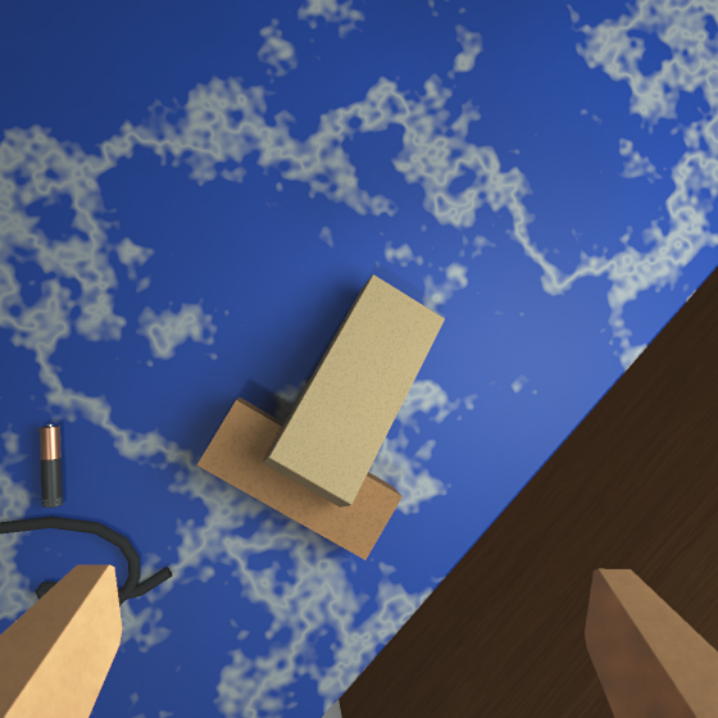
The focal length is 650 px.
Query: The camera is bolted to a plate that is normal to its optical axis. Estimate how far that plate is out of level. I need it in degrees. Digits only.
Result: 7
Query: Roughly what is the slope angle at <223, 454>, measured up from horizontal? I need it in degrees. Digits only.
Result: 0
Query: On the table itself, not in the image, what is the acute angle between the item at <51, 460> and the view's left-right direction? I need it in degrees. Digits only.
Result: 88
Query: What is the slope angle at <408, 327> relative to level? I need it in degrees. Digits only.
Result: 18
